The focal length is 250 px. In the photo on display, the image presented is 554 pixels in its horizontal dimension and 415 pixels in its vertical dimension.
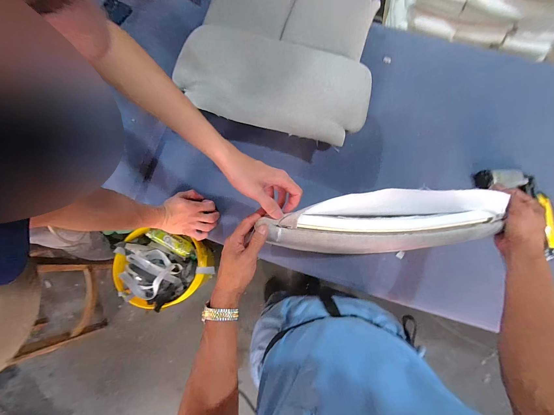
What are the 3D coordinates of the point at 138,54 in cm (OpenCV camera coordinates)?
(-19.2, -21.3, 34.7)

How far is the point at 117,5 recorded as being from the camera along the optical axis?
2.207ft

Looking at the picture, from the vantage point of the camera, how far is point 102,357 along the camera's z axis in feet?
3.994

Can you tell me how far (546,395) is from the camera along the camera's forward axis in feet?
0.949

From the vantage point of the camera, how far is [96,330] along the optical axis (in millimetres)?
1258

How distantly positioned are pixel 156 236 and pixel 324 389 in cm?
85.0

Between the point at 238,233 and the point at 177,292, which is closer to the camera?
the point at 238,233

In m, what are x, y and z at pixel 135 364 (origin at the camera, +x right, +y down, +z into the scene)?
(-0.715, 0.794, 1.259)

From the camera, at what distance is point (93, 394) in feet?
3.887

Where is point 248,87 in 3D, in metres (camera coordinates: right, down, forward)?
(-0.063, -0.267, 0.558)

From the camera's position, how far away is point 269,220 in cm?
42.0

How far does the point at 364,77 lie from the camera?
573mm

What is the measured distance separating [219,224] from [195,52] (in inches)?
15.66

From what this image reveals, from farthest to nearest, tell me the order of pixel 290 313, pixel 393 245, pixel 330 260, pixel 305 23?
pixel 305 23 > pixel 330 260 > pixel 290 313 > pixel 393 245

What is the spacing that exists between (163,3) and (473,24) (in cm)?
128.5

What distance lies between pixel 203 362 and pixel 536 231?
536 millimetres

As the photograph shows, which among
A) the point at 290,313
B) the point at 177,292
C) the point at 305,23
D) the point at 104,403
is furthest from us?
the point at 104,403

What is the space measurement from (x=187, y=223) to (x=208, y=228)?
2.17 inches

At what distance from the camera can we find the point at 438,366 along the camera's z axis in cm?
116.9

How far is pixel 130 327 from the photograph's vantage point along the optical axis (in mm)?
1278

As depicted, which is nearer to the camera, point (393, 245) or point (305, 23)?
point (393, 245)

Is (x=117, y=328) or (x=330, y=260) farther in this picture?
(x=117, y=328)

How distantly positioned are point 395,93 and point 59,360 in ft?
6.111
